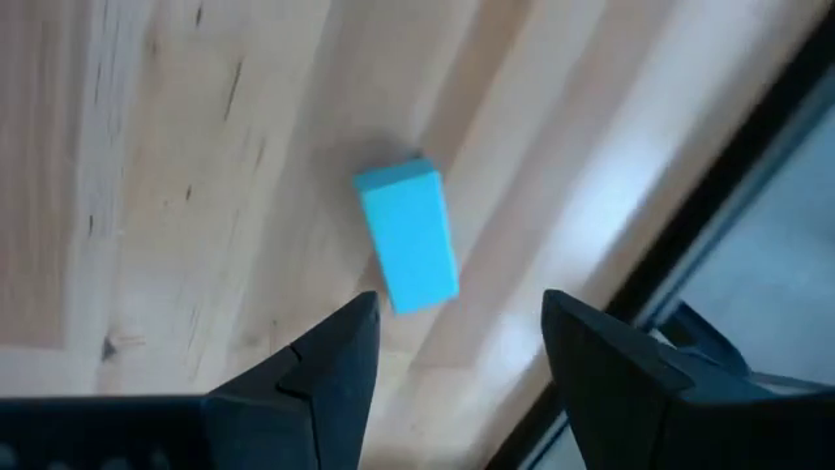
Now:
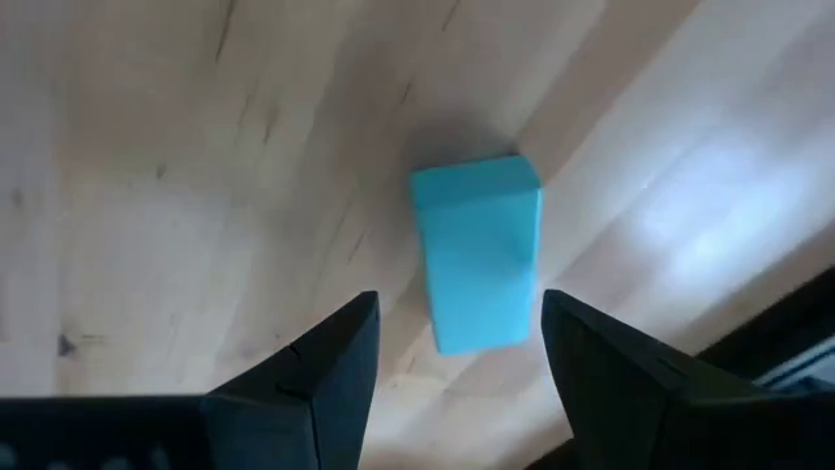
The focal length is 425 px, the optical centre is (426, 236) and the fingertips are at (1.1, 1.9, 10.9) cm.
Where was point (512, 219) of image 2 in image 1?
[427, 205]
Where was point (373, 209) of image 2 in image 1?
[333, 207]
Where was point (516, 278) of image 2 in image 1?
[439, 248]
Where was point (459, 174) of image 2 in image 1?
[386, 174]
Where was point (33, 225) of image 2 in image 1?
[98, 244]
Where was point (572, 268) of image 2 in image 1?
[481, 237]
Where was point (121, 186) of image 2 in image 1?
[161, 207]
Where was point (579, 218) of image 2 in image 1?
[476, 198]
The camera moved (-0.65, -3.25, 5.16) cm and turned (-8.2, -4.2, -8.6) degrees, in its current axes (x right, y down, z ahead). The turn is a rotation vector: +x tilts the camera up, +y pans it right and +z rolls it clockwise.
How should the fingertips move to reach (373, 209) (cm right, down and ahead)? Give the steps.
In image 1: (333, 207)
Lens distortion: small
Without the rotation = (333, 207) rotated by (8.2, 4.2, 8.6) degrees = (373, 134)
Disparity in y = 134 - 209 = -75 px
Pixels from centre = 134 - 236 = -102 px
Depth = (focal length × move down - pixels from centre × move ahead) / disparity = (425 × (-3.25) - (-102) × 5.16) / (-75) = (-1381.25 - (-526.32)) / (-75) = -854.93 / (-75) = 11.4 cm
Right of the camera = (x - centre x) × depth / focal length = (373 - 426) × 11.4 / 425 = -1.4 cm
Down from the camera = (y - centre y) × depth / focal length = (209 - 236) × 11.4 / 425 = -0.7 cm
Offset = (right, down, depth) - fingertips = (-1.4, -0.7, 11.4) - (1.1, 1.9, 10.9) = (-2.5, -2.6, 0.5) cm
Would closing now pinch that exact spot? no
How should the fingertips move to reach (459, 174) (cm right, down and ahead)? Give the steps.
In image 1: (386, 174)
Lens distortion: small
Without the rotation = (386, 174) rotated by (8.2, 4.2, 8.6) degrees = (431, 107)
Disparity in y = 107 - 174 = -67 px
Pixels from centre = 107 - 236 = -129 px
Depth = (focal length × move down - pixels from centre × move ahead) / disparity = (425 × (-3.25) - (-129) × 5.16) / (-67) = (-1381.25 - (-665.64)) / (-67) = -715.61 / (-67) = 10.7 cm
Right of the camera = (x - centre x) × depth / focal length = (459 - 426) × 10.7 / 425 = 0.8 cm
Down from the camera = (y - centre y) × depth / focal length = (174 - 236) × 10.7 / 425 = -1.6 cm
Offset = (right, down, depth) - fingertips = (0.8, -1.6, 10.7) - (1.1, 1.9, 10.9) = (-0.3, -3.5, -0.2) cm
Would closing now pinch that exact spot? no
